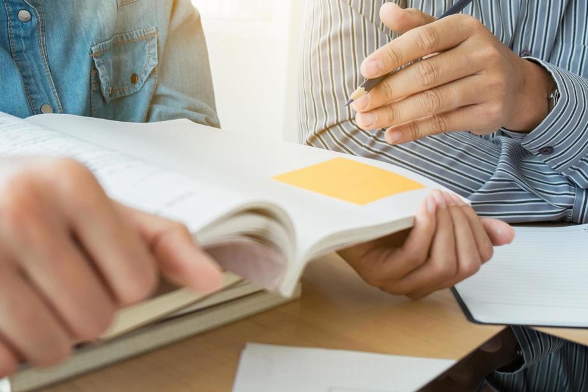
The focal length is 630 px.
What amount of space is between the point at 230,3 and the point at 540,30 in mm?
1677

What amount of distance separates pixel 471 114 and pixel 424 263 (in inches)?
11.7

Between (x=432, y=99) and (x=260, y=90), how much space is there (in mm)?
1985

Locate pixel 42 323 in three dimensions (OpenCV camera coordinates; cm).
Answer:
(-12, 6, 29)

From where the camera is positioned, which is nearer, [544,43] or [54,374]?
[54,374]

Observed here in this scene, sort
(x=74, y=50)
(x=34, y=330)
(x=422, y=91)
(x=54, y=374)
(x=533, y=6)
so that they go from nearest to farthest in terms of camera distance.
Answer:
(x=34, y=330) < (x=54, y=374) < (x=422, y=91) < (x=74, y=50) < (x=533, y=6)

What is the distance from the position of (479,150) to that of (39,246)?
747mm

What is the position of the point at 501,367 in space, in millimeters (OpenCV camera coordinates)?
(135, 112, 418)

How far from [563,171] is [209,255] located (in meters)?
0.64

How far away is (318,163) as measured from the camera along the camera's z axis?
0.56 metres

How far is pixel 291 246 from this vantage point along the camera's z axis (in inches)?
14.4

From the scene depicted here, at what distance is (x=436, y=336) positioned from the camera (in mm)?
474

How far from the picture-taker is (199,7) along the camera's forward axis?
250 centimetres

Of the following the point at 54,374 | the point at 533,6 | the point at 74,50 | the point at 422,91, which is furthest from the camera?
the point at 533,6

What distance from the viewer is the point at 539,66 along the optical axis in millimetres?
839

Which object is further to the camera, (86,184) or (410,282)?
(410,282)

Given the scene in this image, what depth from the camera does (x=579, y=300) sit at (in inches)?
21.6

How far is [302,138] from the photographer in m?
1.01

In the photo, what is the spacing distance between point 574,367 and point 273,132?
2291mm

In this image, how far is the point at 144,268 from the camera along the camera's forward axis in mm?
304

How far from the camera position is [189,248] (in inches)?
12.3

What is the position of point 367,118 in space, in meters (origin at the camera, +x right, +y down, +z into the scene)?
(0.08, -0.08, 0.67)

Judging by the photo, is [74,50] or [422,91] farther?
[74,50]
